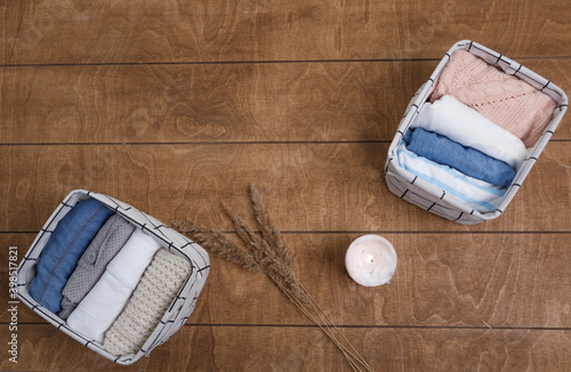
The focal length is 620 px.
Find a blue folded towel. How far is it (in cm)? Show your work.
Pixel: (66, 251)
Edges: (38, 301), (95, 200)
Span in the image = √((95 - 38)² + (301 - 200)²) = 116 px
True span ≈ 17.5 cm
Distance = focal length × true span / span in the image = 620 × 17.5 / 116 = 93.5 cm
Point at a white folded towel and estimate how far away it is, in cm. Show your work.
Pixel: (113, 288)
Edges: (82, 333), (149, 235)
Span in the image = √((149 - 82)² + (333 - 235)²) = 119 px
True span ≈ 17.6 cm
Distance = focal length × true span / span in the image = 620 × 17.6 / 119 = 91.7 cm
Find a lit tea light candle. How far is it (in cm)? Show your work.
Pixel: (371, 260)
Edges: (355, 240), (386, 283)
Span in the image = √((386 - 355)² + (283 - 240)²) = 53 px
True span ≈ 8.4 cm
Distance = focal length × true span / span in the image = 620 × 8.4 / 53 = 98.3 cm
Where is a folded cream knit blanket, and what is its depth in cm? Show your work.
Pixel: (147, 302)
Edges: (113, 354), (179, 256)
Span in the image = √((179 - 113)² + (354 - 256)²) = 118 px
True span ≈ 17.6 cm
Distance = focal length × true span / span in the image = 620 × 17.6 / 118 = 92.5 cm
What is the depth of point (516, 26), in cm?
107.8
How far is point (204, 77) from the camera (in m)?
1.098
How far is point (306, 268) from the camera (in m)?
1.042
